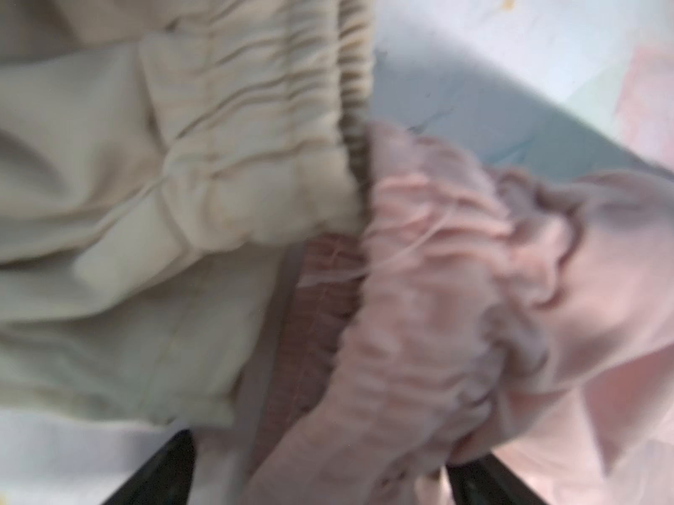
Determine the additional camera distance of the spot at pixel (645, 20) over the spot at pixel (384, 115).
Around 4.2 centimetres
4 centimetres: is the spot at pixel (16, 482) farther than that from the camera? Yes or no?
Yes
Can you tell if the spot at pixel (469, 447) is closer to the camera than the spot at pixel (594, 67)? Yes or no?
Yes
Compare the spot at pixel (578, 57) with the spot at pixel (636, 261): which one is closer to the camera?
The spot at pixel (636, 261)
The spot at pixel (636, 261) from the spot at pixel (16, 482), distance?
Around 18.4 centimetres
